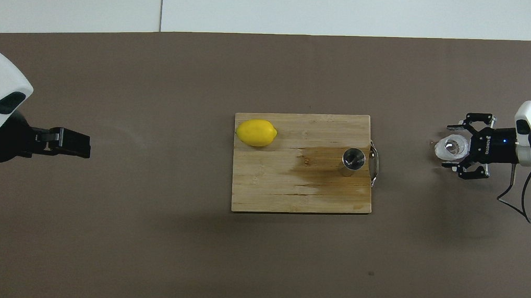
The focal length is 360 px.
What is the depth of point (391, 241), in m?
0.861
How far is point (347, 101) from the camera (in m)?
0.907
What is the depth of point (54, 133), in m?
0.478
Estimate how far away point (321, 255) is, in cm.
85.4
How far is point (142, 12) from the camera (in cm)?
93.7
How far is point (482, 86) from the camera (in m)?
0.921
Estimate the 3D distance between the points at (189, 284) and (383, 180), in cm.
53.1
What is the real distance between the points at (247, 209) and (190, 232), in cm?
14.8
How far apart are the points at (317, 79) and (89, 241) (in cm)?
68.1
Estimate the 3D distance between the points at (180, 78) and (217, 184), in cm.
29.0
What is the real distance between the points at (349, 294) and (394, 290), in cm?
10.7
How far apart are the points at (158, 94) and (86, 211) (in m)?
0.332
